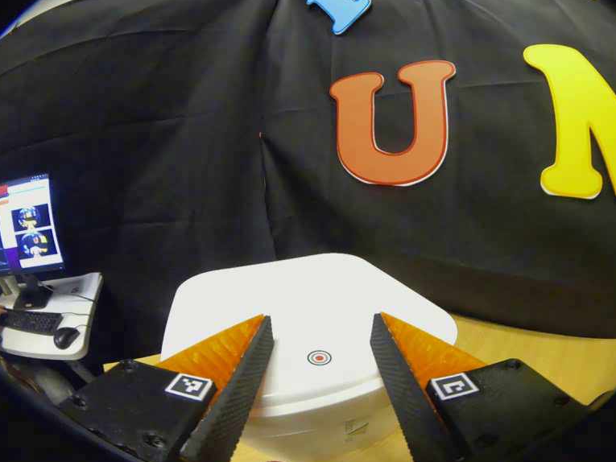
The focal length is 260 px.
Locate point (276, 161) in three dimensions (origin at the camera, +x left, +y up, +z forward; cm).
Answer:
(9.3, 22.6, 71.3)

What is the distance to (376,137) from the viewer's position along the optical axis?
48.0cm

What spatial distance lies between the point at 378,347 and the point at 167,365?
0.107 metres

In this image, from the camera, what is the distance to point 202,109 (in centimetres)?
63.7

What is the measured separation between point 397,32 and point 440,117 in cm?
26.6

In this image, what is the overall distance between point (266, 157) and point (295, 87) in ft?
0.813

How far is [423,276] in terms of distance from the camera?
489mm

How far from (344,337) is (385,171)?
417 millimetres

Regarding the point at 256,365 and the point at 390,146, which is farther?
the point at 390,146

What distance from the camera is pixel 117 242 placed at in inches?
26.39

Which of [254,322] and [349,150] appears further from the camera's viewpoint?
[349,150]

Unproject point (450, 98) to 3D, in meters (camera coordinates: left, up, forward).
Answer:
(-0.247, 0.262, 0.345)

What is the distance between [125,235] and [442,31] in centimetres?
103.1

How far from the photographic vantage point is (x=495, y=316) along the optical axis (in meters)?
0.399

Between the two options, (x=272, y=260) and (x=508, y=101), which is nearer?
(x=508, y=101)

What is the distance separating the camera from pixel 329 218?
2.071 ft

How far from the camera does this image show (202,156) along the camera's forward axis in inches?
26.81

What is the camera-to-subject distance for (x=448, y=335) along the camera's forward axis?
0.136 meters

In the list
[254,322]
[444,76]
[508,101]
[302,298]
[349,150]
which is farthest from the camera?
[349,150]

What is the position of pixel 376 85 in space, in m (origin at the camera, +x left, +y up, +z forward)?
(-0.140, 0.348, 0.450)

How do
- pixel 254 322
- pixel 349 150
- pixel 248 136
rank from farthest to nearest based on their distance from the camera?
pixel 248 136 > pixel 349 150 > pixel 254 322

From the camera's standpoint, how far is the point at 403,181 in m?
0.458

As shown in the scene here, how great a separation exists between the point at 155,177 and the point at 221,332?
71.5 centimetres
